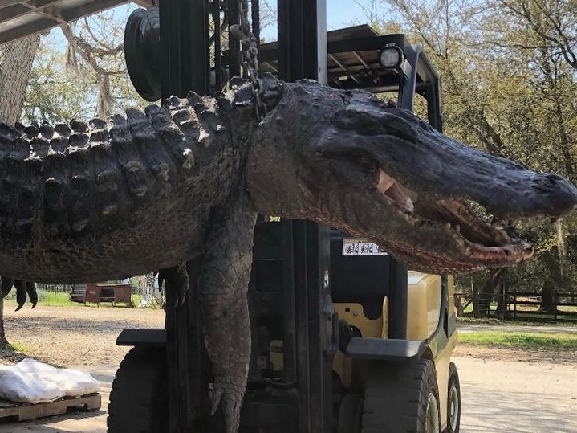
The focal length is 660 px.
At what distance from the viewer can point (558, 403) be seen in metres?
7.54

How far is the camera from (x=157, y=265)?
2044 millimetres

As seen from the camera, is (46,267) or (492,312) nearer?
(46,267)

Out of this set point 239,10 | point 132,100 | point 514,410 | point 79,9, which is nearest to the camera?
point 239,10

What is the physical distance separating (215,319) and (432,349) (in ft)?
9.28

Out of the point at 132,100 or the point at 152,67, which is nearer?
the point at 152,67

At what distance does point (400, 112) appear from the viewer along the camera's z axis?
1850 mm

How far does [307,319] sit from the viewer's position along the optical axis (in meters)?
3.14

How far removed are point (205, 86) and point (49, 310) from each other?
65.5 feet

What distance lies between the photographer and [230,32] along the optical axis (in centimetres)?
254

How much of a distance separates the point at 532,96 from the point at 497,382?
8.30 m

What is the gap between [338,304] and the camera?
13.8 feet

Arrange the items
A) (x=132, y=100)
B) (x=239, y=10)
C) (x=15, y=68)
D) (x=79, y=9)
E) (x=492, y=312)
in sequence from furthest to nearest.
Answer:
(x=492, y=312) > (x=132, y=100) > (x=15, y=68) > (x=79, y=9) > (x=239, y=10)

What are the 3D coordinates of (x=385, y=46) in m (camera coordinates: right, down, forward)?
(0.57, -1.00, 3.88)

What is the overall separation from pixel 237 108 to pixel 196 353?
1.69m

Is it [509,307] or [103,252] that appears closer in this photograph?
[103,252]

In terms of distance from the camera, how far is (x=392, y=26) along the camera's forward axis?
17315 millimetres

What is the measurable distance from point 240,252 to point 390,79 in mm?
3015

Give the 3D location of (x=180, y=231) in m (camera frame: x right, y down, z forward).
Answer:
(-0.33, 0.05, 2.00)

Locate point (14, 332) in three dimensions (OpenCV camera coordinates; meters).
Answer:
(-5.55, 2.34, 13.37)

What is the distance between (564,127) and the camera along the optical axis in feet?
47.3

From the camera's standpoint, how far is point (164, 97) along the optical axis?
3143mm

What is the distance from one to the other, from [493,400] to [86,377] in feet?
14.8
